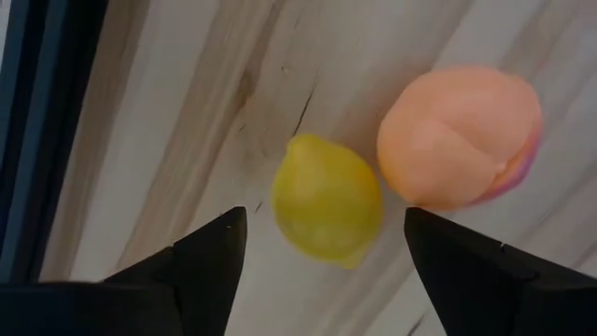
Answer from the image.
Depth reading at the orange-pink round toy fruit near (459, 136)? 9.2 centimetres
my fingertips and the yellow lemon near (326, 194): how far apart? 1.1 centimetres
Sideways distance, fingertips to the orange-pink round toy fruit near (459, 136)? 3.9 centimetres right
